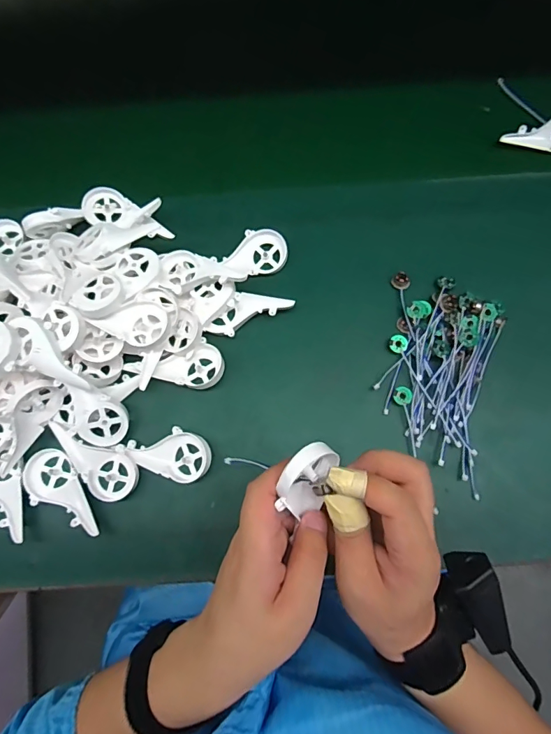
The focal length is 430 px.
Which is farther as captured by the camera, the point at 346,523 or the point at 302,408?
the point at 302,408

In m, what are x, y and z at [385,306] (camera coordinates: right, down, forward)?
(0.111, -0.061, 0.440)

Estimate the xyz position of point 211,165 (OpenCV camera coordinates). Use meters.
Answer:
(-0.076, -0.240, 0.516)

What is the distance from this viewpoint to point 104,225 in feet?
1.39

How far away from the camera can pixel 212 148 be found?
0.53 m

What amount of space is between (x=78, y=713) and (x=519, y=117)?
70.2 cm

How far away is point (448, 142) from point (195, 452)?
440 millimetres

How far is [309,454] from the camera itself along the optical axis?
0.884 ft

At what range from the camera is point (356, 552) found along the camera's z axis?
0.900 feet

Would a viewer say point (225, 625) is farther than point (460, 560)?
No

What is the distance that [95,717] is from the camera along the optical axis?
305mm

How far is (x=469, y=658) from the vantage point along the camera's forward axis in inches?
14.20

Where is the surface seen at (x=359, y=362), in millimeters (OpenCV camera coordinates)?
(81, -5, 423)

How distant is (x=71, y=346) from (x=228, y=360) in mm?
142

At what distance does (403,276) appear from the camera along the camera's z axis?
43.8cm

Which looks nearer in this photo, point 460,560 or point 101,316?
point 460,560

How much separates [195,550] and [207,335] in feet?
0.65

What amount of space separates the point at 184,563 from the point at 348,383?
22.1 cm

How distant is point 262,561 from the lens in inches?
10.19

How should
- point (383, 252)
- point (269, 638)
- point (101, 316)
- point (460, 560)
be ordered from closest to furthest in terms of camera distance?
point (269, 638) < point (460, 560) < point (101, 316) < point (383, 252)

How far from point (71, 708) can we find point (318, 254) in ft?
1.43

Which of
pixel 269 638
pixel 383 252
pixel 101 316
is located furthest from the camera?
pixel 383 252

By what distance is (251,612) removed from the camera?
256 mm
